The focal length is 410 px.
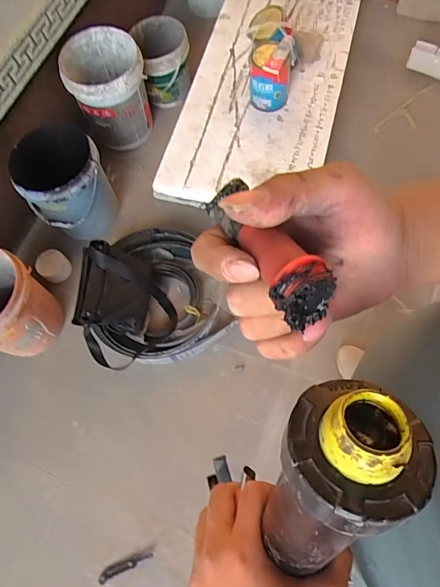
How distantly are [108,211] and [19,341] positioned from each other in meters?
0.57

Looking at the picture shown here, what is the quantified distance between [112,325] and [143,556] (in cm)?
70.8

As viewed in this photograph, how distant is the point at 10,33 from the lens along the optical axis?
49.27 inches

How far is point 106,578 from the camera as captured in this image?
122.2 centimetres

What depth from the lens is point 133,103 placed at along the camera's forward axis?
61.93 inches

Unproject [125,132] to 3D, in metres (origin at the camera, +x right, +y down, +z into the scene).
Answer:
(-0.387, -0.657, 1.675)

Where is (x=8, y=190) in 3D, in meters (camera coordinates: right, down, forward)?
(-0.765, -0.371, 1.480)

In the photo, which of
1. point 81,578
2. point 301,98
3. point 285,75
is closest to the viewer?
point 81,578

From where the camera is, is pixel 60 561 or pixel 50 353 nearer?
pixel 60 561

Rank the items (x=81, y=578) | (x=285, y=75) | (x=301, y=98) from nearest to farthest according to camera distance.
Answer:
(x=81, y=578), (x=285, y=75), (x=301, y=98)

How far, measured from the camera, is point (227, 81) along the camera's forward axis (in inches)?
63.55

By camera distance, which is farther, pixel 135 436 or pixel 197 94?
pixel 197 94

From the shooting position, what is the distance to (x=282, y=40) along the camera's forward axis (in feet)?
4.53

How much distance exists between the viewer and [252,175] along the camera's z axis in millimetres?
1462

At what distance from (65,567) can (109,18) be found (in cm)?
199.0

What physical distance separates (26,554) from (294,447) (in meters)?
1.44

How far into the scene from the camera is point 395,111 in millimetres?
1671

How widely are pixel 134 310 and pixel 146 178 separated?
2.165 ft

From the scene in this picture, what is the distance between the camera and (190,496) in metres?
1.28

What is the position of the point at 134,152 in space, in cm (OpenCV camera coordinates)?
(-36.9, -60.5, 175.8)

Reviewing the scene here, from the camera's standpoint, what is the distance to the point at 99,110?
153.8cm

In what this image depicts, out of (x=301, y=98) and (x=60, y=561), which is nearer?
(x=60, y=561)
